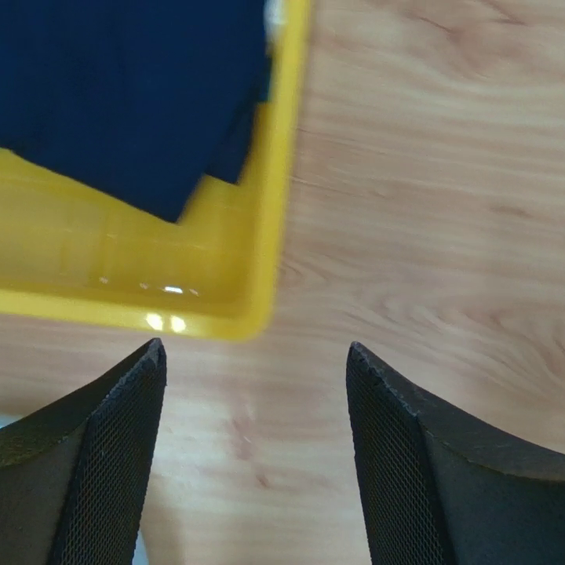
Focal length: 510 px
[request] Forward distance along the approach axis, fingertips to the navy shirt @ 53,82? A rough figure will do. Use a full sentence.
[reply] Moving straight along its axis, the tool tip reaches the level of the navy shirt @ 53,82 after 17 cm.
[request] Forward distance along the approach axis, fingertips to the bin @ 20,289? A rough figure will do. Use a full sentence.
[reply] Moving straight along its axis, the tool tip reaches the level of the bin @ 20,289 after 9 cm.
[request] Do you need to move left to be aligned with the navy shirt @ 53,82?
[reply] Yes
